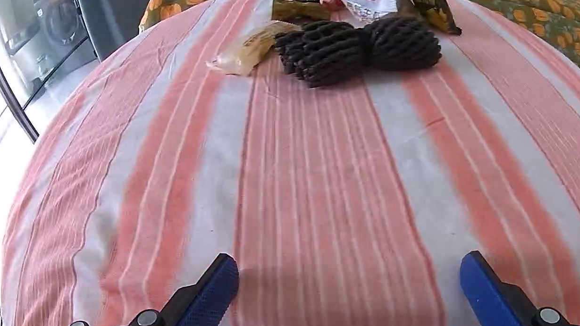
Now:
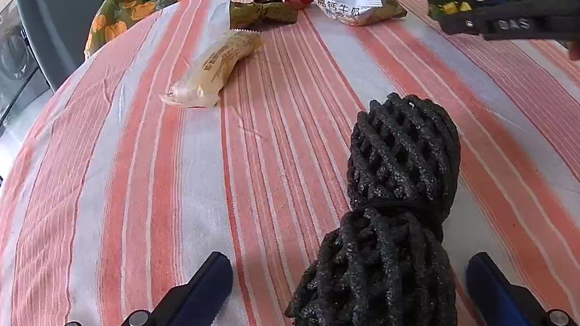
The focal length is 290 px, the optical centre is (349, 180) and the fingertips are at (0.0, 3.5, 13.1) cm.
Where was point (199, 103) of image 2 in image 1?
[237, 70]
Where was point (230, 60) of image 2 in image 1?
[266, 42]
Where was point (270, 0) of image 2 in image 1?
[309, 0]
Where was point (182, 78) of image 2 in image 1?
[225, 50]
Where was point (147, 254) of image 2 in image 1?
[173, 172]
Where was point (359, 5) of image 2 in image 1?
[380, 10]
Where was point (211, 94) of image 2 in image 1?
[247, 64]
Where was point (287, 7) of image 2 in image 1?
[322, 7]
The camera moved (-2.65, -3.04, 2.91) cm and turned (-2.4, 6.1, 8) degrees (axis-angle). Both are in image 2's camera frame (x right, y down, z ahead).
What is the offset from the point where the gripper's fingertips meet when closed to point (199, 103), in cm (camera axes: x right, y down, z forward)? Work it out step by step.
In image 1: (237, 70)
Lens distortion: too large to triangulate
Depth ≈ 15.4 cm
Right of the camera ≈ -9.1 cm
Down from the camera ≈ -4.7 cm
From the fingertips = (right, down, depth) − fingertips = (-9.1, -4.7, 15.4) − (0.0, 3.5, 13.1) = (-9.1, -8.2, 2.3) cm
Between the fingers? no
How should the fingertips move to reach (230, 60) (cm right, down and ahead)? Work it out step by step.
In image 1: (266, 42)
Lens distortion: too large to triangulate
Depth ≈ 17.3 cm
Right of the camera ≈ -8.1 cm
Down from the camera ≈ -8.2 cm
From the fingertips = (right, down, depth) − fingertips = (-8.1, -8.2, 17.3) − (0.0, 3.5, 13.1) = (-8.1, -11.7, 4.2) cm
Between the fingers? no
